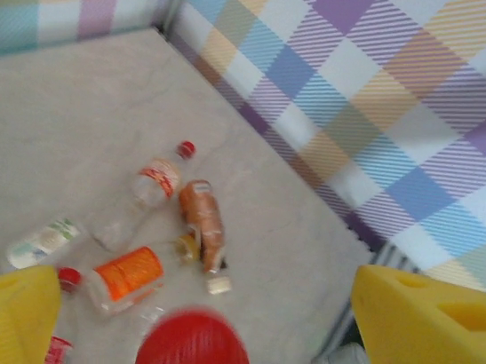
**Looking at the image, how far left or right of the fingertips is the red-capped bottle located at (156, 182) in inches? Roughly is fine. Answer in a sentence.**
The arm's lateral step to align the jaws with the red-capped bottle located at (156, 182) is 3 inches to the left.

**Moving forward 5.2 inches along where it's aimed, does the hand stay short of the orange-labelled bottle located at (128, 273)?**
yep

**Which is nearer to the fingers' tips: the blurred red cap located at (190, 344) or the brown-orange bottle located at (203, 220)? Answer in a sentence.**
Relative to the fingertips, the closer of the blurred red cap located at (190, 344) and the brown-orange bottle located at (203, 220) is the blurred red cap.

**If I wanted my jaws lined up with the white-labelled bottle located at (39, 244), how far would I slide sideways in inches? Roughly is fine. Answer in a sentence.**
In the left-right direction, the white-labelled bottle located at (39, 244) is displaced from the claw by 7 inches to the left.

